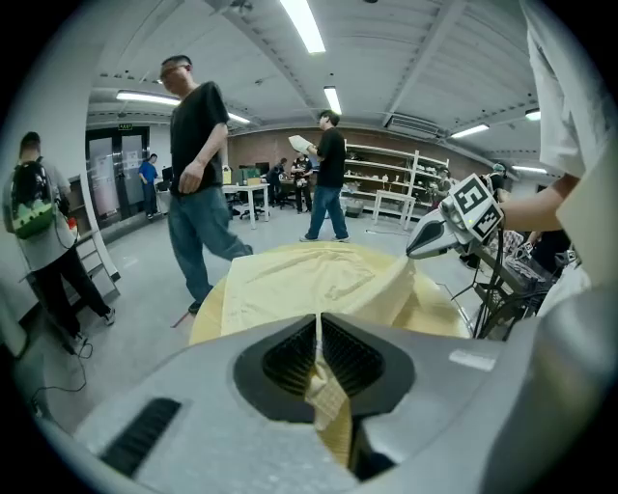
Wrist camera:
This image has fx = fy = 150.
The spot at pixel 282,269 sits 40.0 cm from the camera.
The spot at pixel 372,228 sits 299.2 cm from the camera.
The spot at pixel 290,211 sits 377.6 cm from the camera.
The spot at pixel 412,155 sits 309.4 cm from the camera.
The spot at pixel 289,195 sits 406.9 cm from the camera.
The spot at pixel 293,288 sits 33.8 cm from the camera.
